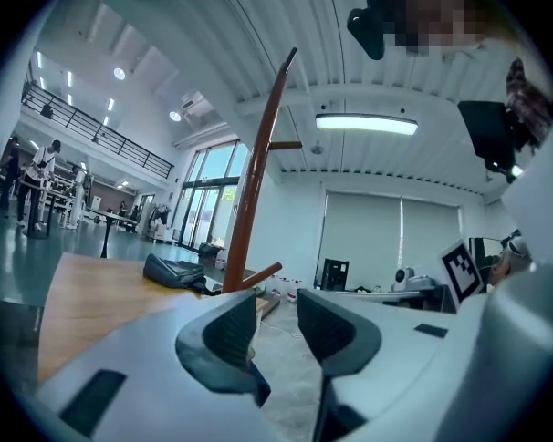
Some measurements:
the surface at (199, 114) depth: 4.26 metres
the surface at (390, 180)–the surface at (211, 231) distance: 5.15 metres
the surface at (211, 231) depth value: 4.27 metres
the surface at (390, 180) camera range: 2.52 metres
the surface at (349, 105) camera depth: 1.32 metres
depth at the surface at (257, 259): 3.23 metres
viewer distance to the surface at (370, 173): 2.63 metres
